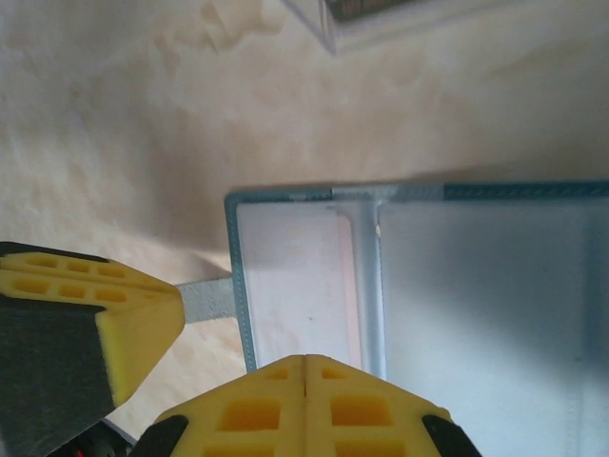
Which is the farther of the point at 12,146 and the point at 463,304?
the point at 12,146

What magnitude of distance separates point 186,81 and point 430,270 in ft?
0.46

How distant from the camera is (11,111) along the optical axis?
0.988 ft

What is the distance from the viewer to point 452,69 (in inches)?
4.39

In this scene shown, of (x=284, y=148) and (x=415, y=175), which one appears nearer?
(x=415, y=175)

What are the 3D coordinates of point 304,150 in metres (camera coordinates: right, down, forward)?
(0.000, -0.032, 0.148)

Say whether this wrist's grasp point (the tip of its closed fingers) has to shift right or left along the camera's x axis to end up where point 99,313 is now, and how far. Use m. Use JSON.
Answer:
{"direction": "left", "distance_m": 0.064}

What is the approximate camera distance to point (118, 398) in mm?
122

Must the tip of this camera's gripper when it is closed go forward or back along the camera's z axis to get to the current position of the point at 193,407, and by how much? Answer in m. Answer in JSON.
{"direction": "back", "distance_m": 0.027}

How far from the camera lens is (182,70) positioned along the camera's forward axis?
17.8 centimetres

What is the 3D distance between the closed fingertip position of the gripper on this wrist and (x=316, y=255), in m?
0.06

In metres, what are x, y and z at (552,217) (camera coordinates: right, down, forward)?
(0.070, -0.004, 0.104)

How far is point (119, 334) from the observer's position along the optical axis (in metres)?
0.12

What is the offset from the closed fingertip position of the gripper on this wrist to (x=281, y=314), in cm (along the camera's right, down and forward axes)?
(-1.1, 0.0, 7.0)

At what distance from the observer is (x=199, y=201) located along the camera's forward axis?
7.50 inches

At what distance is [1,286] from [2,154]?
0.979 ft

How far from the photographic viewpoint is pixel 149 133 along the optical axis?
20.2 cm

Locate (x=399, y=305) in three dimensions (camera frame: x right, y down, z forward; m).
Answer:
(0.034, 0.026, 0.136)

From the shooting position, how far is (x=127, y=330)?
121 mm

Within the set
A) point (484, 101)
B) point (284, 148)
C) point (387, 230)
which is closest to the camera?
point (484, 101)

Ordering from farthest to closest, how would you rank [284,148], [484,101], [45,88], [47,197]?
1. [47,197]
2. [45,88]
3. [284,148]
4. [484,101]

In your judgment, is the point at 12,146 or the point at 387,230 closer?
the point at 387,230

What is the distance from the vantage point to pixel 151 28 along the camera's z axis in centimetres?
18.4

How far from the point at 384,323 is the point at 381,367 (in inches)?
0.68

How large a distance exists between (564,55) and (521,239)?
5.0 cm

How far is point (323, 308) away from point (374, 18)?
10.5cm

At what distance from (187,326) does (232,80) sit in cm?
14.0
